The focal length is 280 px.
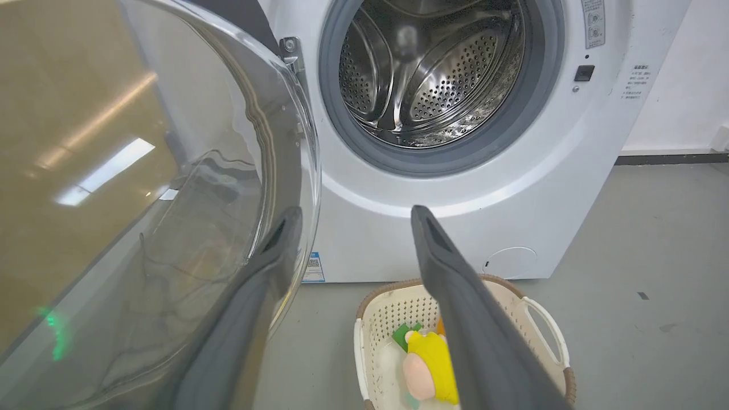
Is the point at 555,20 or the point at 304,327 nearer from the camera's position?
the point at 555,20

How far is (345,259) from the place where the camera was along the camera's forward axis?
0.615m

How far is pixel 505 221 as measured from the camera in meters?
0.530

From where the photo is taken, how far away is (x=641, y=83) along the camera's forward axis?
36.6cm

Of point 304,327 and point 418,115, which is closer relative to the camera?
point 304,327

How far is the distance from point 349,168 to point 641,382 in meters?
0.668

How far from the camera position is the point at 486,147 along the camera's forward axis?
1.497ft

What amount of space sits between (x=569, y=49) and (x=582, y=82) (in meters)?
0.056

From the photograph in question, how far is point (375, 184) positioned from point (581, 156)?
0.341 meters

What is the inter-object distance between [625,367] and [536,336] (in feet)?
0.851

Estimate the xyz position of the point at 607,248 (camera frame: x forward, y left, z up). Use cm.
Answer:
(72.8, -66.2, -13.4)

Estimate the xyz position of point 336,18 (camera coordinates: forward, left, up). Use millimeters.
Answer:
(354, 34, 233)

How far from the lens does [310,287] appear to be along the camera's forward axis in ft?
2.306

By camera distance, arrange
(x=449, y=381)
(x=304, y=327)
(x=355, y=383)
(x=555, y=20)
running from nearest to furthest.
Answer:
(x=555, y=20) → (x=449, y=381) → (x=355, y=383) → (x=304, y=327)

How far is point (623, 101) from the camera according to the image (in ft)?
1.255

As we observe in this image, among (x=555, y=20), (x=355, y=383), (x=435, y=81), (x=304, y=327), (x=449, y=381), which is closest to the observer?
(x=555, y=20)

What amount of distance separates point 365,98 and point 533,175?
0.480 meters

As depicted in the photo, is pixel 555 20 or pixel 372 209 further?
pixel 372 209

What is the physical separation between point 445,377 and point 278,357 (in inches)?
13.20

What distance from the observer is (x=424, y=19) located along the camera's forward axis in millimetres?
655

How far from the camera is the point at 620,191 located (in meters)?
0.904

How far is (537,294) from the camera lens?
0.640 m

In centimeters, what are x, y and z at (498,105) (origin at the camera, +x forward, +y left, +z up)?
(45.7, -22.5, 15.6)
